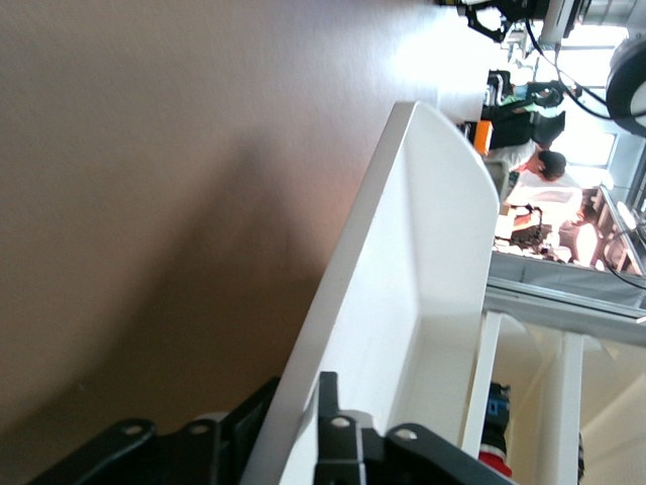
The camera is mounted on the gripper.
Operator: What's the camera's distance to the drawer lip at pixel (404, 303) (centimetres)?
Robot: About 31.8 centimetres.
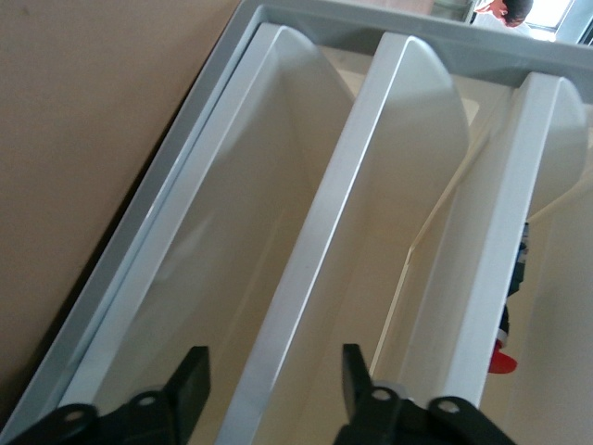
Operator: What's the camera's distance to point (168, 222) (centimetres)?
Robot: About 15.7 centimetres.
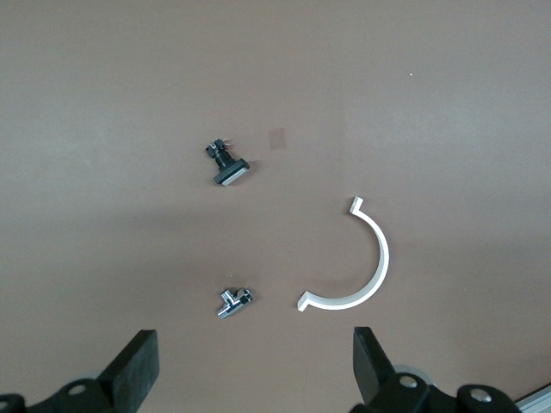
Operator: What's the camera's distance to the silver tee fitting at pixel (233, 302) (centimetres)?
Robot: About 51.6 centimetres.
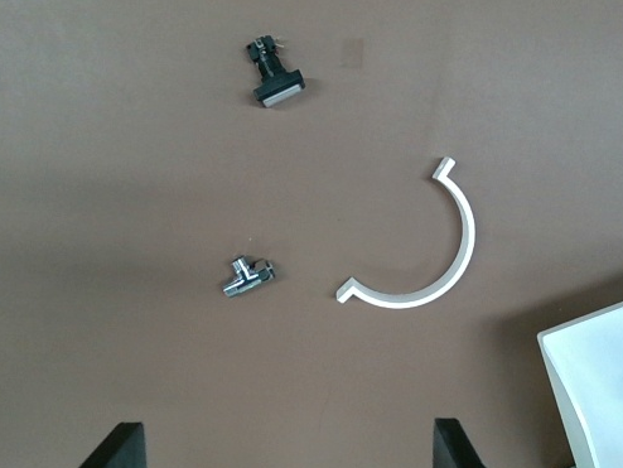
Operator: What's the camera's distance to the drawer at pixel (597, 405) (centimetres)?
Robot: About 51.5 centimetres.
